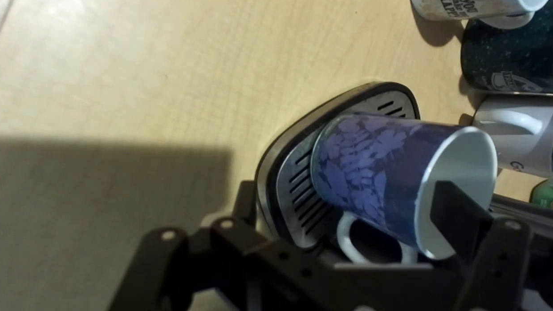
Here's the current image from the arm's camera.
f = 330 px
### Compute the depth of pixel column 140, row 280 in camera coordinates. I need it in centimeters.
Approx. 8.8 cm

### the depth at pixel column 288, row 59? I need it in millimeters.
Approx. 234 mm

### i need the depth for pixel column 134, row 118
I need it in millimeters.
Approx. 189 mm

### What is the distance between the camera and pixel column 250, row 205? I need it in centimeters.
Approx. 13.2 cm

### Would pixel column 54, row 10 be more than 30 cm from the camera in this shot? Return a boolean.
False

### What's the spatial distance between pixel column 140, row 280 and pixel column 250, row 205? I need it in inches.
Approx. 2.1 in

